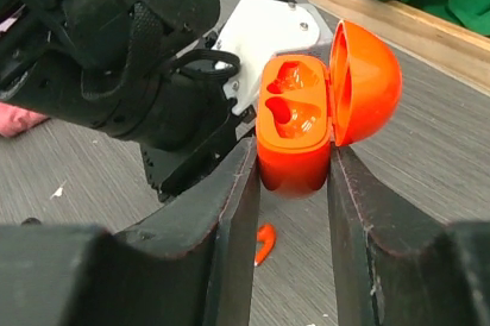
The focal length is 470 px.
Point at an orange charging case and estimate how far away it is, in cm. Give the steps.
Location: (313, 101)
Edge pixels: (259, 160), (380, 40)
Size in the image = √((380 − 259)² + (160 − 40)²) = 170 px
Real size ≈ 4.6 cm
Distance = focal length × real size / size in the image = 470 × 4.6 / 170 = 12.7 cm
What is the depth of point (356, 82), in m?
0.12
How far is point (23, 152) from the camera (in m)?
0.49
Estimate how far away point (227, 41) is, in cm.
29.6
